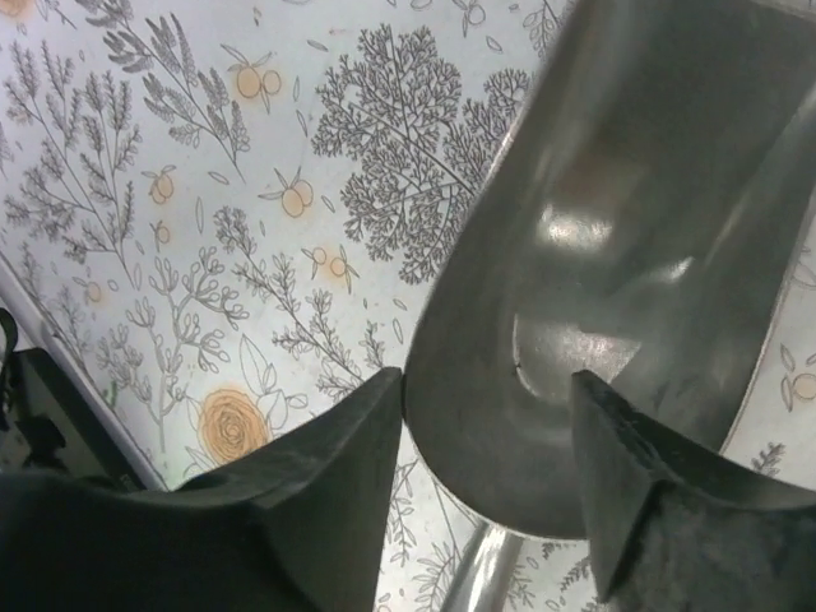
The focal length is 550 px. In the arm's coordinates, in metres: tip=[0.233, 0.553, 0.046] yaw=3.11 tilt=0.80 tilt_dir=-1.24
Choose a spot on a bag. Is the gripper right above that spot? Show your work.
Bag: pixel (40, 427)
Where the gripper would land: (503, 369)
Offset right in the image ≈ -0.246 m
Offset up in the image ≈ -0.052 m
Image right, in the arm's axes = (cos(yaw), sin(yaw)) = (cos(3.11), sin(3.11)) = (-1.000, 0.032)
Image up, in the arm's axes = (-sin(yaw), cos(yaw)) = (-0.032, -1.000)
Move = offset right * image right + offset up * image up = -0.246 * (-1.000, 0.032) + (-0.052) * (-0.032, -1.000) = (0.248, 0.044) m
Goal = tip + move = (0.233, 0.553) + (0.248, 0.044) = (0.481, 0.597) m
Length of the move = sqrt(0.248^2 + 0.044^2) = 0.252 m
Lined up (within 0.02 m)? 0.252 >= 0.02, so no
